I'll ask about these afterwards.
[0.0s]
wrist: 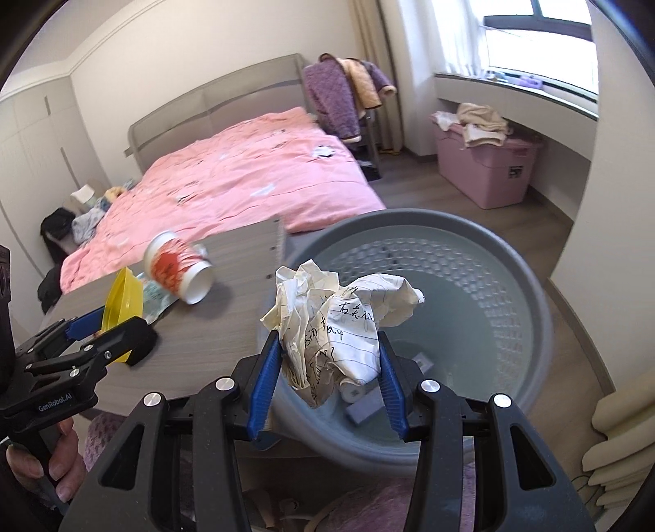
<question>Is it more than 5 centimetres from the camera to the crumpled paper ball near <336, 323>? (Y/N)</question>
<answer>Y.</answer>
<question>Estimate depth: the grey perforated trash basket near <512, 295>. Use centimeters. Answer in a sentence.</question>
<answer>I'd estimate 20.4 centimetres.</answer>
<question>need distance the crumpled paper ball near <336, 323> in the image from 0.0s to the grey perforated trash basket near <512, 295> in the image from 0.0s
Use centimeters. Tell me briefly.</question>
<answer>Looks like 20.9 centimetres.</answer>
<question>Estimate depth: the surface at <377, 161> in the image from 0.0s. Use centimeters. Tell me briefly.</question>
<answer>170.6 centimetres from the camera.</answer>
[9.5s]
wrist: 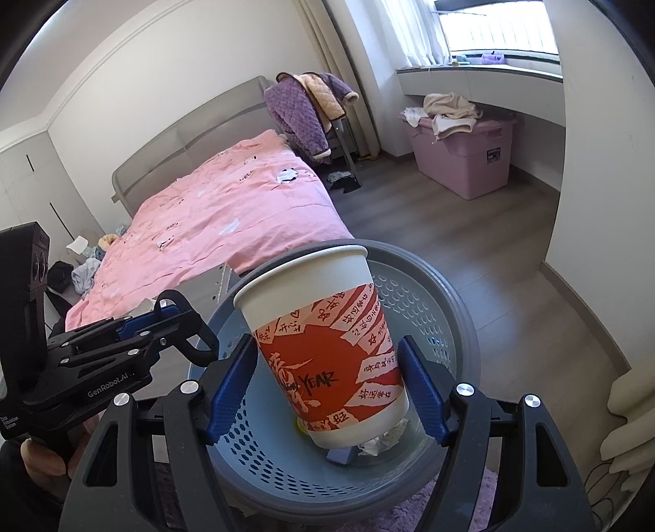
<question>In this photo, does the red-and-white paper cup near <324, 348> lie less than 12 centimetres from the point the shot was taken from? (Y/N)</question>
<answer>Y.</answer>
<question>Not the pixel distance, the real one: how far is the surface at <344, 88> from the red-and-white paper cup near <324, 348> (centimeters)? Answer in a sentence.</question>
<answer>I'd say 163.7 centimetres.</answer>
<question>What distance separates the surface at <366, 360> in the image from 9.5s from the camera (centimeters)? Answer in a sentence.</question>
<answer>I'd estimate 9.3 centimetres.</answer>
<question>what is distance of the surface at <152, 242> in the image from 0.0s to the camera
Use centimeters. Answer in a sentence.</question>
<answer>I'd say 25.0 centimetres.</answer>
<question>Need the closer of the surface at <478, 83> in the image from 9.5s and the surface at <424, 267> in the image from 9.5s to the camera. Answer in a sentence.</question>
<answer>That's the surface at <424, 267> in the image from 9.5s.</answer>
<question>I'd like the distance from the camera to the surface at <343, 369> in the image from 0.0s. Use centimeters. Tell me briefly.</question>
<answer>Close to 9.0 centimetres.</answer>
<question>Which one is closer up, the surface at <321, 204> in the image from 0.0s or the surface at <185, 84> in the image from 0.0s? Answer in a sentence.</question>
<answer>Pretty sure it's the surface at <321, 204> in the image from 0.0s.</answer>
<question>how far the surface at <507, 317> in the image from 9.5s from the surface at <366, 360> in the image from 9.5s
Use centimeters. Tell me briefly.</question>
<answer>Looks like 90.9 centimetres.</answer>
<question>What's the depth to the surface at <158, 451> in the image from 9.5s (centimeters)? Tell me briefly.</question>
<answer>Roughly 17.7 centimetres from the viewpoint.</answer>
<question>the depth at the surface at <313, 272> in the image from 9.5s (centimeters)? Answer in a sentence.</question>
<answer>It's about 9.4 centimetres away.</answer>
